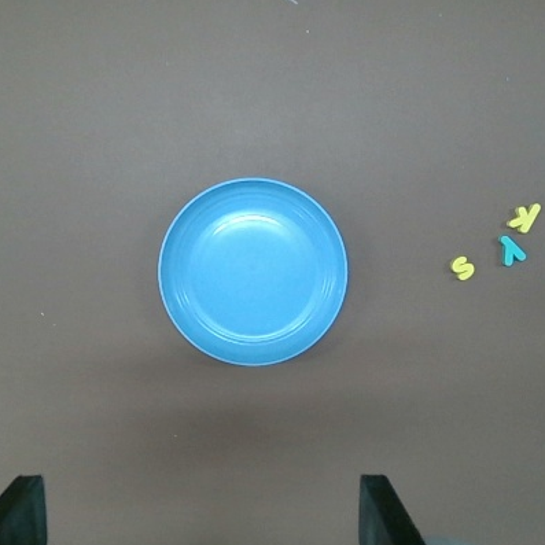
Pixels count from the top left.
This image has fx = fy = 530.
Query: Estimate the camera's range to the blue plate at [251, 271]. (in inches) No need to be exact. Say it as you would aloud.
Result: twenty-two inches
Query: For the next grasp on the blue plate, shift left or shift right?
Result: right
